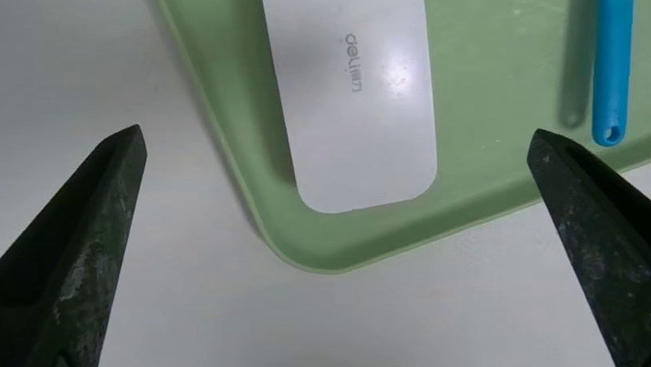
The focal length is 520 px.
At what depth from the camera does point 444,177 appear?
0.831ft

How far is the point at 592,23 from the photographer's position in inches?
9.23

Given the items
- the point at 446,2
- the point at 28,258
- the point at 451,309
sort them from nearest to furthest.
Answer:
the point at 28,258 → the point at 446,2 → the point at 451,309

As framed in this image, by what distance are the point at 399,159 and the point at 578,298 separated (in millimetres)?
143

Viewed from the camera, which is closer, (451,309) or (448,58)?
(448,58)

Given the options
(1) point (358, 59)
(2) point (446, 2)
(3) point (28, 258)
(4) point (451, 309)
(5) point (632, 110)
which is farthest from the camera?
(4) point (451, 309)

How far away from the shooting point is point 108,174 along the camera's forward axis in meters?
0.100

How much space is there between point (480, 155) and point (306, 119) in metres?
0.094

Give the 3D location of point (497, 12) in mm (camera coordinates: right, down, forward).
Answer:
(75, -75, 229)

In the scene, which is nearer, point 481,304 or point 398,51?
point 398,51

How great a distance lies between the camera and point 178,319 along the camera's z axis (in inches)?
10.65

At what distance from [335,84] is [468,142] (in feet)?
0.266

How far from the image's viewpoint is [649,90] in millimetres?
247

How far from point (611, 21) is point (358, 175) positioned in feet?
0.406

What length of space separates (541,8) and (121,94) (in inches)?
7.54

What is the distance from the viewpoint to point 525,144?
0.251m

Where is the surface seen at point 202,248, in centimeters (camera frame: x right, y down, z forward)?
(-6.2, 3.2, 25.8)

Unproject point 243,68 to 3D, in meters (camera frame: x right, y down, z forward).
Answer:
(-0.036, -0.051, 0.228)

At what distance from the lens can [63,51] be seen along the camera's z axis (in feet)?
0.724

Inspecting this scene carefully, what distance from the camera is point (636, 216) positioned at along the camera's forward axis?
95 millimetres

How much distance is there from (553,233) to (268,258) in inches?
5.73

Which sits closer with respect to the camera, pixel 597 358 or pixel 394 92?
pixel 394 92

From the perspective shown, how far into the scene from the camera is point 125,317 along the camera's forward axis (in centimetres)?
26.8
